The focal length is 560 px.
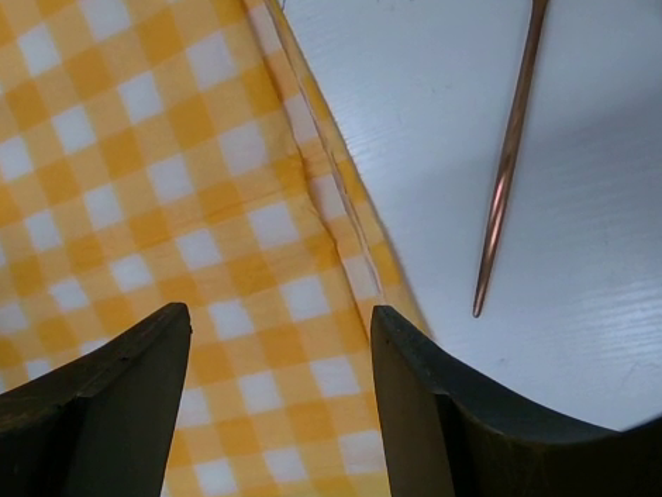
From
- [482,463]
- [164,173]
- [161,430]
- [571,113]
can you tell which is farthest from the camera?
[164,173]

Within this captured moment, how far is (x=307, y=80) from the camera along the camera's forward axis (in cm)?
29.7

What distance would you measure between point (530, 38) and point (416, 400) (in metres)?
0.232

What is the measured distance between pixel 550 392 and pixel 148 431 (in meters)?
0.258

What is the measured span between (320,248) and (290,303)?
0.039m

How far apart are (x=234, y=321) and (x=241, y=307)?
1.1 centimetres

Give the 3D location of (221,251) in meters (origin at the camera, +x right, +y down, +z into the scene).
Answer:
(-0.065, 0.002, 0.328)

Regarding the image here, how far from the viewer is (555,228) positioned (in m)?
0.290

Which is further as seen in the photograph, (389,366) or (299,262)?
(299,262)

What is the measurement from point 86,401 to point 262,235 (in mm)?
241

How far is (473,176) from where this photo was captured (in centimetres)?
29.2

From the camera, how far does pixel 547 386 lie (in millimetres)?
310

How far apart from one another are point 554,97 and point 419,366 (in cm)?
22.1

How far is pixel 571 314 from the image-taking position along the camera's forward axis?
298 millimetres

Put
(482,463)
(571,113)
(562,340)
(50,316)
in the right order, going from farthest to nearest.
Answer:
(50,316) → (562,340) → (571,113) → (482,463)

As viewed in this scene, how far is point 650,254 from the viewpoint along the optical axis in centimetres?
28.3

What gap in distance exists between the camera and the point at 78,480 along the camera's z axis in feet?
0.247

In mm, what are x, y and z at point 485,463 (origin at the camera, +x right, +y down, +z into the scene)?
(16, 23, 60)

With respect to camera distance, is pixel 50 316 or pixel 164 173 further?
pixel 50 316

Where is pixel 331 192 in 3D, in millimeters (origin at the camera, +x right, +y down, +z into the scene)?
(0, -31, 305)

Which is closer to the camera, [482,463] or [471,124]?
[482,463]

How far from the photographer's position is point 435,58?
283 millimetres

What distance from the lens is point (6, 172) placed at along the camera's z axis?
0.351m
